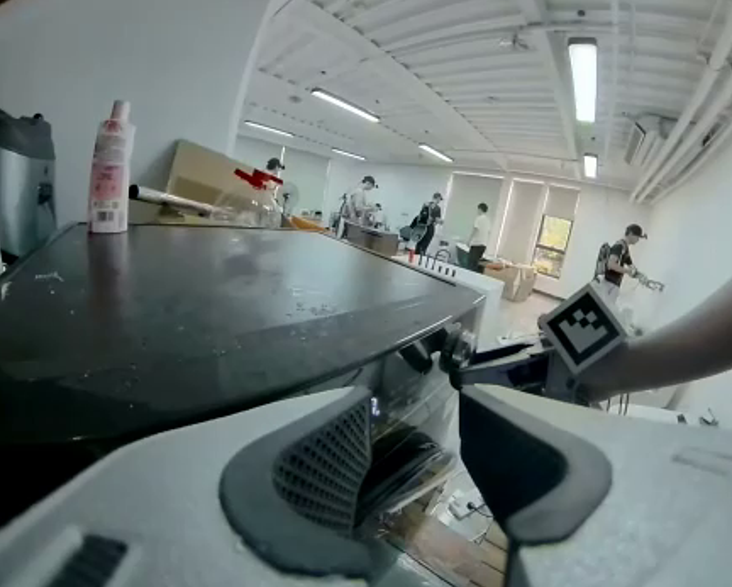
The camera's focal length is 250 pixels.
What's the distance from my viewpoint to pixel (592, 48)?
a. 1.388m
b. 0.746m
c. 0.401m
b. 0.746m
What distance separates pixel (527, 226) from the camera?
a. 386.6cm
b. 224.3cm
a. 386.6cm
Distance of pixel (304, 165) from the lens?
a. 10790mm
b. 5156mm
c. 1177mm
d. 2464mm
b. 5156mm
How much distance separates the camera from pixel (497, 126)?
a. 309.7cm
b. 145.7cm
a. 309.7cm
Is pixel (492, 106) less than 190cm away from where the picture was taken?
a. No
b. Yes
a. No
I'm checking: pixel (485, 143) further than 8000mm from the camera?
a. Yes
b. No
b. No
